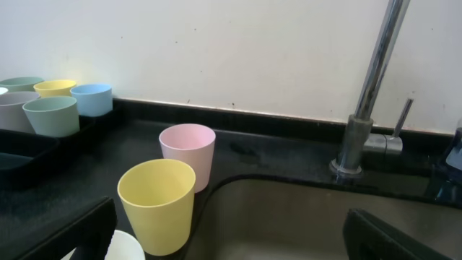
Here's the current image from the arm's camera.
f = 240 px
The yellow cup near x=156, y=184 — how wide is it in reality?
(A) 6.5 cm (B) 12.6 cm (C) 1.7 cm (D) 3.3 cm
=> A
